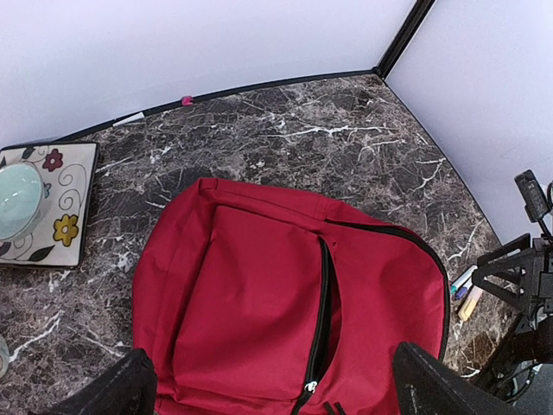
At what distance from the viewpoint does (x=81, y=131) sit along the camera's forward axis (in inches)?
17.90

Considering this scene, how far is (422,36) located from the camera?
61.4cm

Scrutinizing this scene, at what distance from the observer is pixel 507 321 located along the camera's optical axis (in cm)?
45.8

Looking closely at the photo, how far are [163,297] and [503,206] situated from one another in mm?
757

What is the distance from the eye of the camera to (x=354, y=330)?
36.0 cm

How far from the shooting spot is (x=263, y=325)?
0.31m

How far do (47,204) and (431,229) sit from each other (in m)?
0.67

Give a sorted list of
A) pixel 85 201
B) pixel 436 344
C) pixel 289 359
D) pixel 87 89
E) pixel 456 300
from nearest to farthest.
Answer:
pixel 289 359 → pixel 436 344 → pixel 85 201 → pixel 87 89 → pixel 456 300

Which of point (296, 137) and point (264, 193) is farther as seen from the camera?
point (296, 137)

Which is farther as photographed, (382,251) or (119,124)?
(119,124)

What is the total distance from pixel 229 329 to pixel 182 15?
0.45m

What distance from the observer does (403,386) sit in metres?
0.08

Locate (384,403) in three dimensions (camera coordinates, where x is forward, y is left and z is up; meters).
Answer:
(0.316, -0.154, -0.259)

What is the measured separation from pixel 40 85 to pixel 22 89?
1.19 inches

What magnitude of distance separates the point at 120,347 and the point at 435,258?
0.44 meters

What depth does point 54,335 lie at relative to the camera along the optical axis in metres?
0.29

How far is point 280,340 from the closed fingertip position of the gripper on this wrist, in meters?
0.22

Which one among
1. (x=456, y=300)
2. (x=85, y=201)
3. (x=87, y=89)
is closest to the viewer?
(x=85, y=201)

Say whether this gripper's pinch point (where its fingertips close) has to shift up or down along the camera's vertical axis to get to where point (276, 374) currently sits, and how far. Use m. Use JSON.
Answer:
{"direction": "down", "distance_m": 0.121}

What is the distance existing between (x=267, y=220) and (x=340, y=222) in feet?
0.38

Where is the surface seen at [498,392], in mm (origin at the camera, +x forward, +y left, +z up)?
(372, -442, -355)

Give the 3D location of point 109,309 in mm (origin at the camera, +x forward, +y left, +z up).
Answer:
(334, 208, -131)

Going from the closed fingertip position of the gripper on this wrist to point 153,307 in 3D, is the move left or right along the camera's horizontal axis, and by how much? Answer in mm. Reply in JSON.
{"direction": "left", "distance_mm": 131}

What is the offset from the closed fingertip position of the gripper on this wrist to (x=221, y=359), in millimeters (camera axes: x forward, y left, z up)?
(193, 53, -106)

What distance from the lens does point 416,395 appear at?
74 millimetres

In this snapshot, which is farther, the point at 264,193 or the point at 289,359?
the point at 264,193

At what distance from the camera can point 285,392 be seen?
0.28 metres
